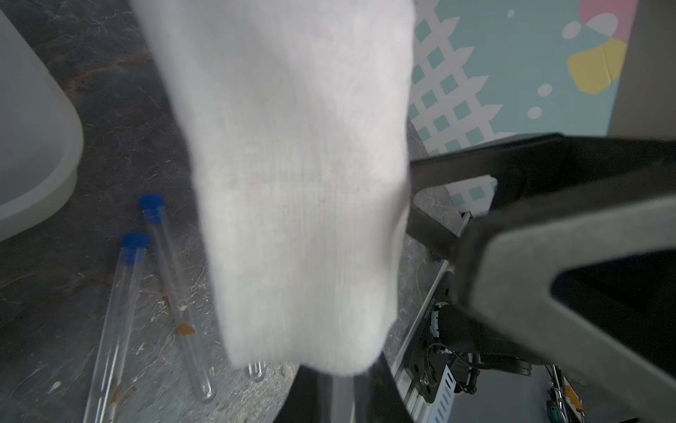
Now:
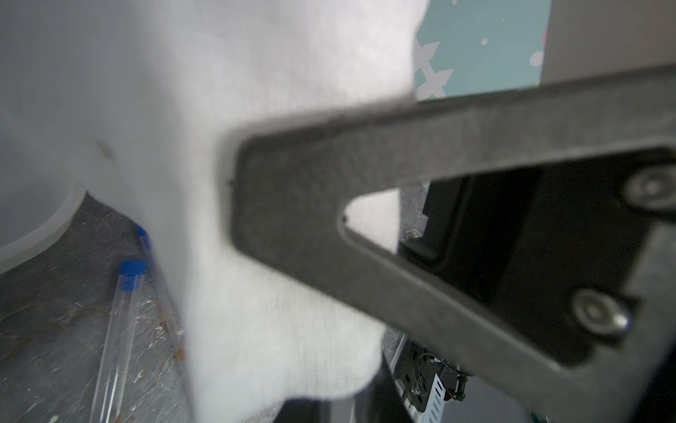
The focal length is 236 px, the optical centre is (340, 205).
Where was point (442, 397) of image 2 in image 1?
[452, 389]
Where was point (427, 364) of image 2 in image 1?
[438, 355]
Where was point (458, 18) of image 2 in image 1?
out of view
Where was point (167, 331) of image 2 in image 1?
[169, 306]
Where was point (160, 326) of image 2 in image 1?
[162, 300]
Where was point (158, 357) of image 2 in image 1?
[160, 331]
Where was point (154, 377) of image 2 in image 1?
[156, 350]
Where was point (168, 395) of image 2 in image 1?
[170, 369]
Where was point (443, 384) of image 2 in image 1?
[454, 376]
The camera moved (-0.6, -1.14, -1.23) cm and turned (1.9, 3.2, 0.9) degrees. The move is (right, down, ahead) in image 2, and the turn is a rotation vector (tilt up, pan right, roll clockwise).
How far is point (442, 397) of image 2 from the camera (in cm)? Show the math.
Same point in image 1: (452, 389)
Lens distortion: small, but non-square pixels can throw off triangulation
Depth ≈ 37.9 cm
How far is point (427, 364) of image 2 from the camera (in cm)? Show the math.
Same point in image 1: (438, 355)
Lens distortion: small, but non-square pixels can throw off triangulation
Depth ≈ 36.8 cm
